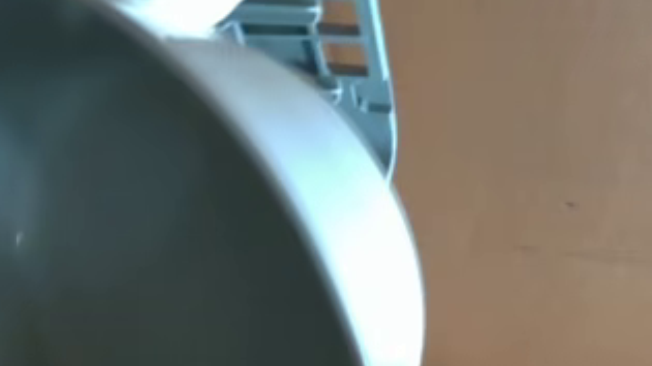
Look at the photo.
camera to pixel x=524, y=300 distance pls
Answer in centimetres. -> ~86.9 cm.
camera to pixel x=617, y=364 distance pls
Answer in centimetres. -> ~92.9 cm.
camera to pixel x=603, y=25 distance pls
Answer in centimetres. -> ~52.7 cm.
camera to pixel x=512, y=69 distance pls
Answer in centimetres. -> ~58.7 cm.
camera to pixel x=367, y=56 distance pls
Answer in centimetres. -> ~39.6 cm.
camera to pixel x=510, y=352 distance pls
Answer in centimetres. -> ~99.1 cm.
